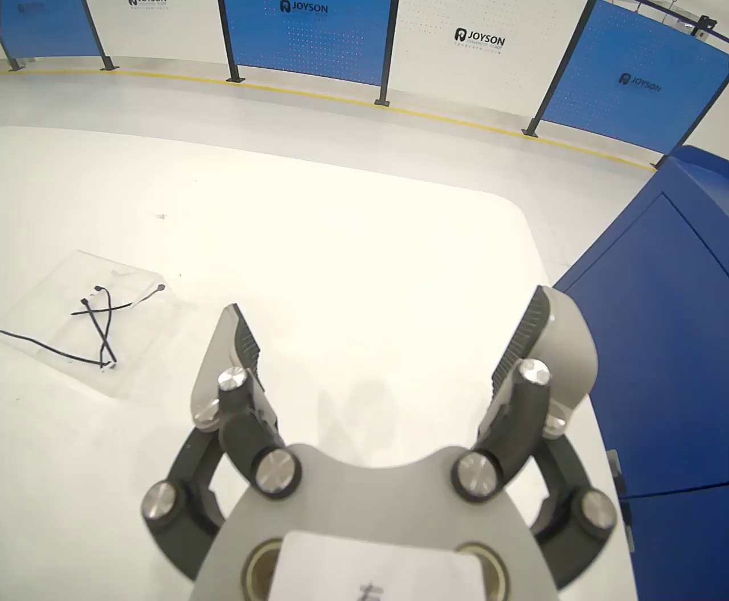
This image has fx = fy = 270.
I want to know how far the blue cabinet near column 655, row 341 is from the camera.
10.1 inches
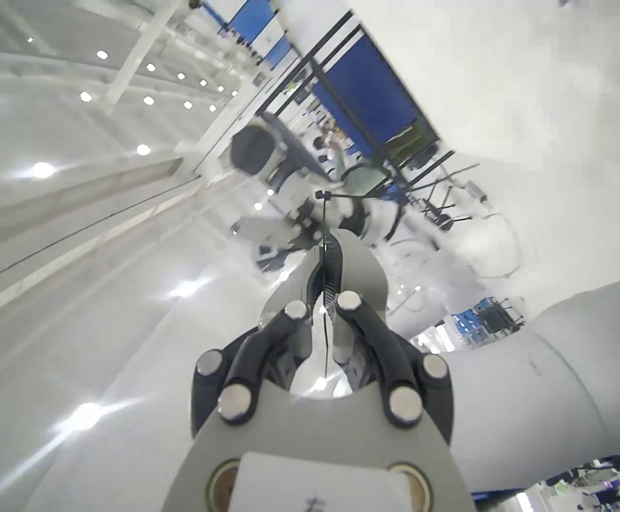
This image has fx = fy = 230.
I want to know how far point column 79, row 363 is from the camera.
107.8 inches
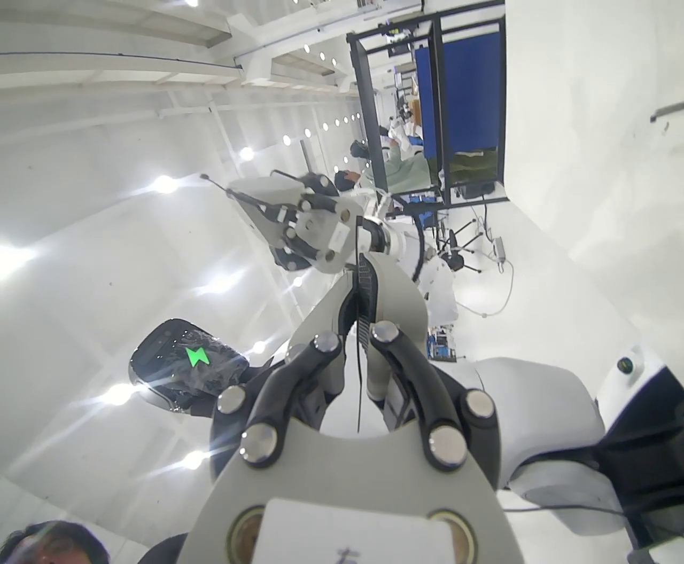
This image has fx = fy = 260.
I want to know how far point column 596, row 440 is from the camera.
14.7 inches
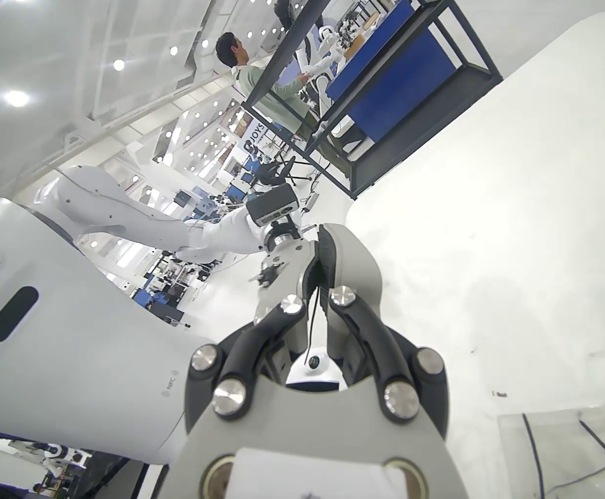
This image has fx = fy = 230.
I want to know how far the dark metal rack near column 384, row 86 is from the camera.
50.8 inches
